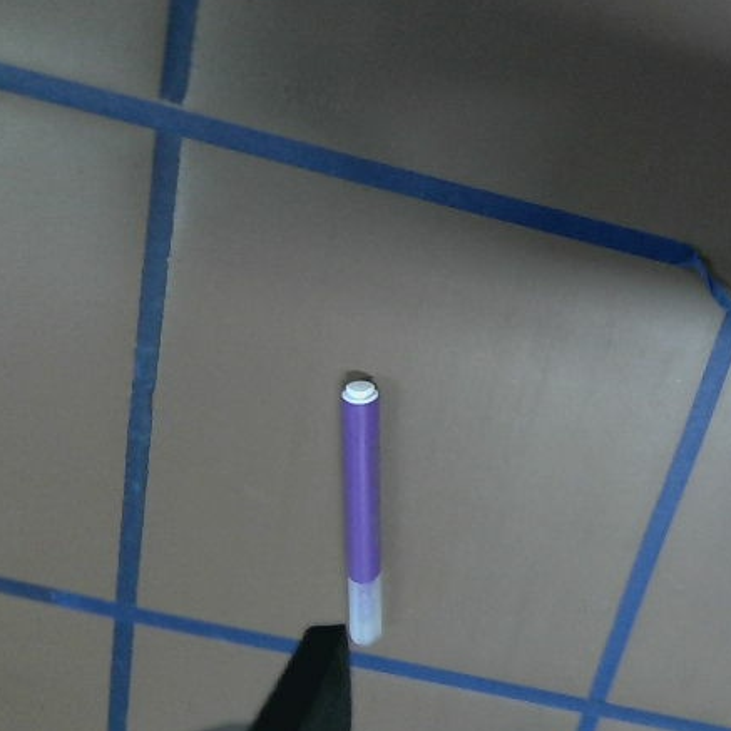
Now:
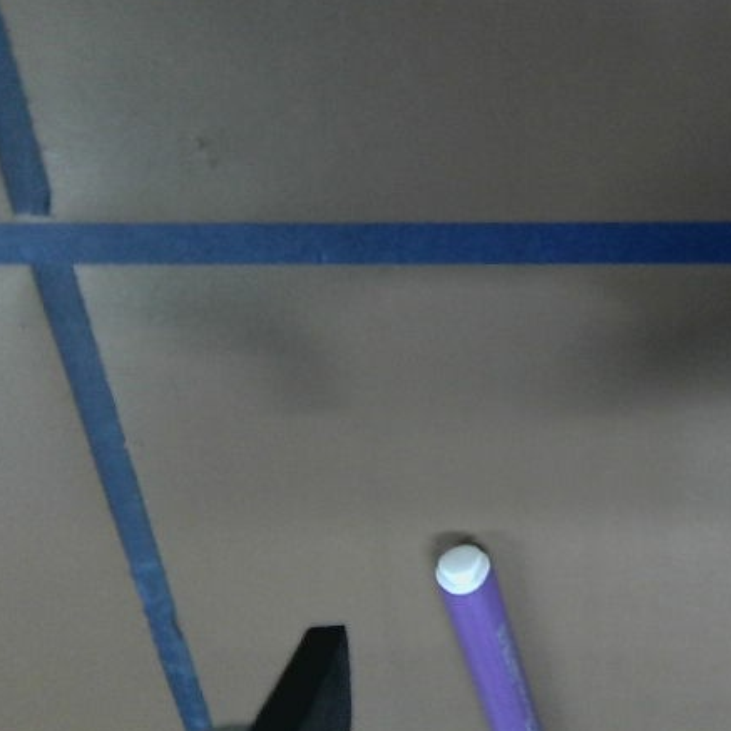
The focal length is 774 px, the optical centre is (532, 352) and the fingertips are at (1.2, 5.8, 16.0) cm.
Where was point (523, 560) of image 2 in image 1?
[398, 403]
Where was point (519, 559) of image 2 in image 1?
[396, 402]
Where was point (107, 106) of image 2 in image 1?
[240, 53]
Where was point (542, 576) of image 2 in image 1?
[409, 416]
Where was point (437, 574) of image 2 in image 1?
[343, 391]
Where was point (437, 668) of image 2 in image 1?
[321, 471]
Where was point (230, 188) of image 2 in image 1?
[294, 117]
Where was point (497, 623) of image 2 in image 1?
[372, 437]
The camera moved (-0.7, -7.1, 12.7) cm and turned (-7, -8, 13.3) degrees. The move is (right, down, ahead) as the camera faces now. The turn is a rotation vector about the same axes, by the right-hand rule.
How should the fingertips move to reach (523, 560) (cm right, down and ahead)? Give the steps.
Same point in image 1: (398, 403)
Lens distortion: small
Corrected for the turn = (398, 403) rotated by (7, 8, -13.3) degrees = (511, 326)
Shift in y = 326 - 560 = -234 px
Pixels from centre = 326 - 352 = -26 px
Depth = (focal length * move down - pixels from centre * move ahead) / shift = (774 * (-7.1) - (-26) * 12.7) / (-234) = (-5495.4 - (-330.2)) / (-234) = -5165.2 / (-234) = 22.1 cm
Right of the camera = (x - centre x) * depth / focal length = (523 - 532) * 22.1 / 774 = -0.3 cm
Down from the camera = (y - centre y) * depth / focal length = (560 - 352) * 22.1 / 774 = 5.9 cm
Offset = (right, down, depth) - fingertips = (-0.3, 5.9, 22.1) - (1.2, 5.8, 16.0) = (-1.5, 0.1, 6.1) cm
Would closing now pinch that exact spot? no
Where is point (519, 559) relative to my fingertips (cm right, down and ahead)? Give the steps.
Same point in image 1: (396, 402)
Lens distortion: small
Corrected for the turn = (396, 402) rotated by (7, 8, -13.3) degrees = (509, 325)
Shift in y = 325 - 559 = -234 px
Pixels from centre = 325 - 352 = -27 px
Depth = (focal length * move down - pixels from centre * move ahead) / shift = (774 * (-7.1) - (-27) * 12.7) / (-234) = (-5495.4 - (-342.9)) / (-234) = -5152.5 / (-234) = 22.0 cm
Right of the camera = (x - centre x) * depth / focal length = (519 - 532) * 22.0 / 774 = -0.4 cm
Down from the camera = (y - centre y) * depth / focal length = (559 - 352) * 22.0 / 774 = 5.9 cm
Offset = (right, down, depth) - fingertips = (-0.4, 5.9, 22.0) - (1.2, 5.8, 16.0) = (-1.6, 0.1, 6.0) cm
Would closing now pinch that exact spot? no
